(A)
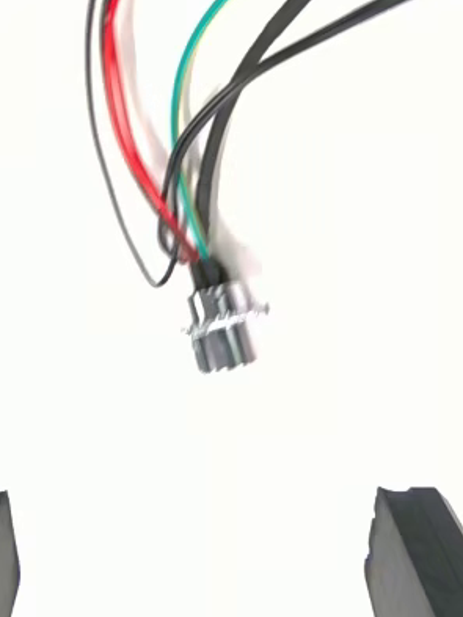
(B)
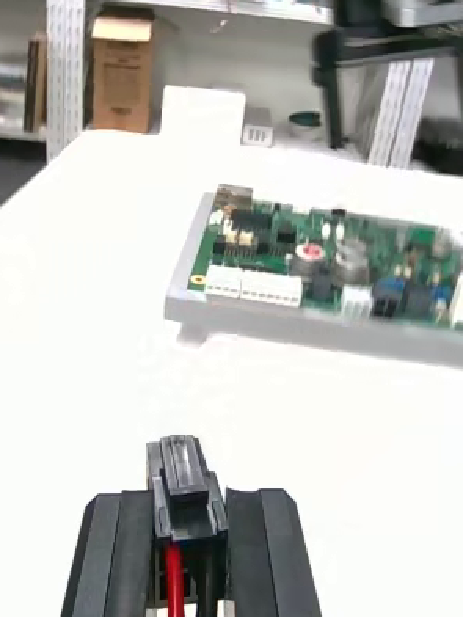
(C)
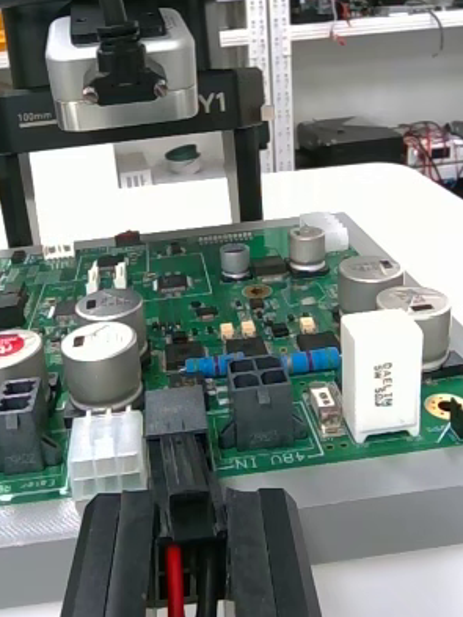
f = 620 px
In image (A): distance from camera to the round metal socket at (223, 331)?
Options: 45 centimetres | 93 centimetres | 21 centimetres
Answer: 21 centimetres
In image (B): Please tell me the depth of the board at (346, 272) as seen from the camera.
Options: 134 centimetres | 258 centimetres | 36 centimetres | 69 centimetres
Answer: 36 centimetres
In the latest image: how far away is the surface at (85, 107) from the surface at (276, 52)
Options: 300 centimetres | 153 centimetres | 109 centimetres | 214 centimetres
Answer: 214 centimetres
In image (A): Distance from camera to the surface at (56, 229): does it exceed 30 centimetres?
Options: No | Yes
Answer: No
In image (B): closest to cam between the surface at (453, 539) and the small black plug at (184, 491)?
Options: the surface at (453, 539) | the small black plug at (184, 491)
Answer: the small black plug at (184, 491)
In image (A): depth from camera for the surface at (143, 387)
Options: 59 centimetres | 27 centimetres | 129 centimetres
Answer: 27 centimetres
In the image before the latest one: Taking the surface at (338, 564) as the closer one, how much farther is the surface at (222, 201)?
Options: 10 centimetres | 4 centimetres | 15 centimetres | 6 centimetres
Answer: 6 centimetres
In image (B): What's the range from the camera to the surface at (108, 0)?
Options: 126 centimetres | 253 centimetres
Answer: 253 centimetres
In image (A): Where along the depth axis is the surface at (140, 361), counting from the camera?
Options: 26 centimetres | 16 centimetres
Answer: 26 centimetres
